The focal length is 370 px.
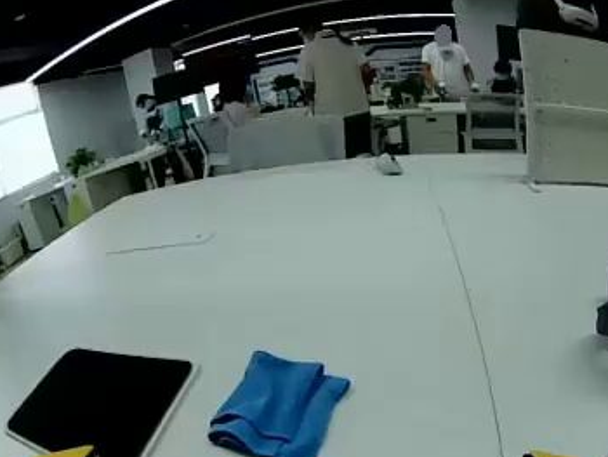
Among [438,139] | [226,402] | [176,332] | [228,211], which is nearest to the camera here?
[226,402]

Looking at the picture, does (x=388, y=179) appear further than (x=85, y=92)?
No

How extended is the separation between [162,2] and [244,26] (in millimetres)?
1909

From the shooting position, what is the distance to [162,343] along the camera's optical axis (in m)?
0.401

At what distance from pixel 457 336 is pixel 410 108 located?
107.32 inches

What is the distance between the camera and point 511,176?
2.714 feet

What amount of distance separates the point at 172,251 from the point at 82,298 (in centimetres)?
20.2

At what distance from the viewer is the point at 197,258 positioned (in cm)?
63.2

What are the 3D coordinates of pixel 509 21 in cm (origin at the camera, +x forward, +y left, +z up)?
(349.7, -251.7, 271.3)

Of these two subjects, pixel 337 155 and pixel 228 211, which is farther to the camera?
pixel 337 155

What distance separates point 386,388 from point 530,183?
709mm

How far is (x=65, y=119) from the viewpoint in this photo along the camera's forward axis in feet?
15.568

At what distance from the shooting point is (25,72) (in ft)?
13.278

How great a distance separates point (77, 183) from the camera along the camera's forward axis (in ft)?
12.006

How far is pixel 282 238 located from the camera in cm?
64.3

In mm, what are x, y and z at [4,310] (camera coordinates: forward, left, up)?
(594, 666, -146)

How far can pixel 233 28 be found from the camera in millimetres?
5555

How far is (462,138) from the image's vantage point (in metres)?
2.610

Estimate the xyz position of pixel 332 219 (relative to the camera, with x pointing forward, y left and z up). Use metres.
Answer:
(0.685, -0.054, 0.017)

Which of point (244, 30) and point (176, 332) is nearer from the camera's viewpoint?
point (176, 332)

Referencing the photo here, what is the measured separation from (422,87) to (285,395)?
10.703 ft

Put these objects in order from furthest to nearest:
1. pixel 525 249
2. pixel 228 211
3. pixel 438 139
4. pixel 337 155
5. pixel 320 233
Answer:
pixel 438 139 → pixel 337 155 → pixel 228 211 → pixel 320 233 → pixel 525 249

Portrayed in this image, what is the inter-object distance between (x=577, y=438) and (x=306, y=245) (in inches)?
18.74
